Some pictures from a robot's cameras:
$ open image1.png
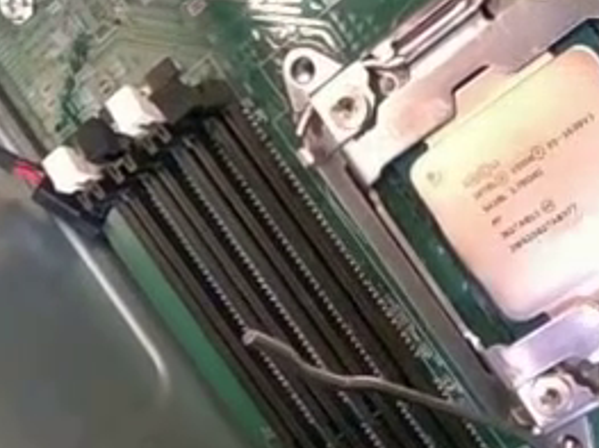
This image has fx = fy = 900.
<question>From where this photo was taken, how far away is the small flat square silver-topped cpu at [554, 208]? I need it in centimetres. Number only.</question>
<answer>16.3</answer>
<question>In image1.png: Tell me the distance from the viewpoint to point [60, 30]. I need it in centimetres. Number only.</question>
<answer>20.5</answer>
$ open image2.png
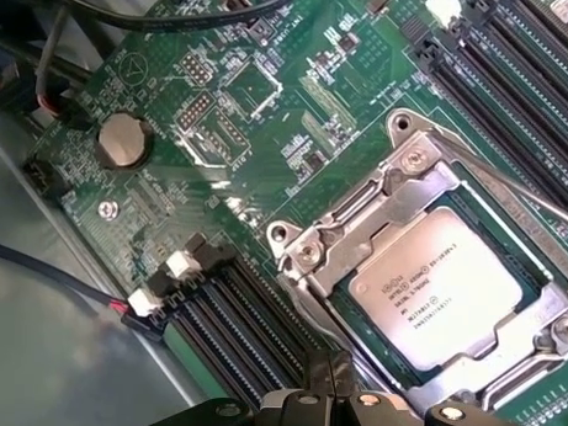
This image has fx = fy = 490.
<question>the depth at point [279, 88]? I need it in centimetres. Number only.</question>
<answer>17.1</answer>
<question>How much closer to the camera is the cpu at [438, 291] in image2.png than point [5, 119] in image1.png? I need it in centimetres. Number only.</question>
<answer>6.1</answer>
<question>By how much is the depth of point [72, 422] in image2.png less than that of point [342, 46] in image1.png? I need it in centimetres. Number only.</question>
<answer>4.7</answer>
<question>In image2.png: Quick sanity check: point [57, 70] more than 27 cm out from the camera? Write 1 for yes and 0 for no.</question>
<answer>0</answer>
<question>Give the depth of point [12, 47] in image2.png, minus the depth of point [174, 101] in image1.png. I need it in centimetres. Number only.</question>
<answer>2.7</answer>
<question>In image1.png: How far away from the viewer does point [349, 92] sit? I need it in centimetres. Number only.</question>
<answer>17.5</answer>
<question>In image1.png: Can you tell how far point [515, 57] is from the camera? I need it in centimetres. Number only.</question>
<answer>16.1</answer>
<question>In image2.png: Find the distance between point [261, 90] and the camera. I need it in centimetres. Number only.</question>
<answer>17.3</answer>
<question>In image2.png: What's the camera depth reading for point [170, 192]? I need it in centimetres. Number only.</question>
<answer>18.3</answer>
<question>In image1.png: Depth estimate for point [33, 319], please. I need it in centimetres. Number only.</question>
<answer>18.4</answer>
